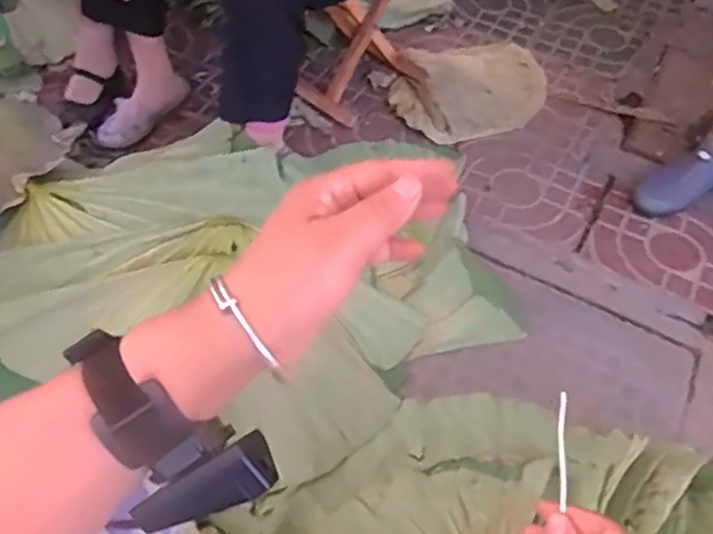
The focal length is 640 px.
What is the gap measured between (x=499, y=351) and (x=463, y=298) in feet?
0.333

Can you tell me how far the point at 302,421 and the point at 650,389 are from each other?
55.3 cm

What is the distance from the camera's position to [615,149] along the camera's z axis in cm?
131.7

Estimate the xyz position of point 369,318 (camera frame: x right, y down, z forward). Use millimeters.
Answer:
(21, 80, 1002)

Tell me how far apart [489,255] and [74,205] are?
687 millimetres

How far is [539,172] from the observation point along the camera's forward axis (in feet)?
4.150

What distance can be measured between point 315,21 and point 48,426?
1.269m

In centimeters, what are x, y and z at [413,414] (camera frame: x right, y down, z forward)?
(8.3, 21.5, 93.9)

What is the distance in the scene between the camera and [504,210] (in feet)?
3.960

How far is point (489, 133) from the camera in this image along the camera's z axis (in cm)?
133.3

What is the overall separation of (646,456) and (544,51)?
1029 mm

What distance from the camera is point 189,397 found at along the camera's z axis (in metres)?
0.298

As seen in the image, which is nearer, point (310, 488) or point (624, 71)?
point (310, 488)

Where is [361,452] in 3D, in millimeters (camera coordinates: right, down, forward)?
(7, 260, 901)

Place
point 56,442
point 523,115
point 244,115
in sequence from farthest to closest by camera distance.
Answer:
point 523,115 > point 244,115 > point 56,442

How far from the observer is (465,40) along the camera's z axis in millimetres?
1535

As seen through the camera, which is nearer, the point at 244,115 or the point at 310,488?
the point at 310,488

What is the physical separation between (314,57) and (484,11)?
18.71 inches

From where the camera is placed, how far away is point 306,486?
0.851 metres

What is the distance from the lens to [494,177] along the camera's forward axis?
1256 millimetres

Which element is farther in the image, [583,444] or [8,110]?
[8,110]

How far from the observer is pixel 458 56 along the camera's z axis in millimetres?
1492

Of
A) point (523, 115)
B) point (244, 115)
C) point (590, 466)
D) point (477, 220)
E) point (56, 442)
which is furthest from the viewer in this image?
point (523, 115)
